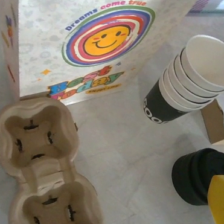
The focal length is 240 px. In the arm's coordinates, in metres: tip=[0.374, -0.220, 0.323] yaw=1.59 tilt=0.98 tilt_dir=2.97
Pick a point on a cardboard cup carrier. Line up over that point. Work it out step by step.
Cardboard cup carrier: at (49, 184)
Going straight down, the gripper lands at: (40, 217)
Gap right in the picture ≈ 0.005 m
Gap up in the picture ≈ 0.036 m
Picture right, in the arm's axes = (cos(yaw), sin(yaw)) = (cos(1.59), sin(1.59)) = (-0.019, 1.000)
Picture up, in the arm's axes = (-sin(yaw), cos(yaw)) = (-1.000, -0.019)
Move = gap right × picture right + gap up × picture up = 0.005 × (-0.019, 1.000) + 0.036 × (-1.000, -0.019) = (-0.036, 0.004) m
New position = tip + move = (0.374, -0.220) + (-0.036, 0.004) = (0.338, -0.216) m
Distance to move = √((-0.036)² + 0.004²) = 0.036 m
Lined up already (within 0.02 m)? 0.036 ≥ 0.02, so no
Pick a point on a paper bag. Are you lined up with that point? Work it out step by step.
Paper bag: at (91, 38)
Going straight down, the gripper lands at: (40, 217)
Gap right in the picture ≈ 0.026 m
Gap up in the picture ≈ 0.176 m
Picture right, in the arm's axes = (cos(yaw), sin(yaw)) = (cos(1.59), sin(1.59)) = (-0.019, 1.000)
Picture up, in the arm's axes = (-sin(yaw), cos(yaw)) = (-1.000, -0.019)
Move = gap right × picture right + gap up × picture up = 0.026 × (-0.019, 1.000) + 0.176 × (-1.000, -0.019) = (-0.176, 0.023) m
New position = tip + move = (0.374, -0.220) + (-0.176, 0.023) = (0.198, -0.197) m
Distance to move = √((-0.176)² + 0.023²) = 0.177 m
Lined up (within 0.02 m)? 0.177 ≥ 0.02, so no
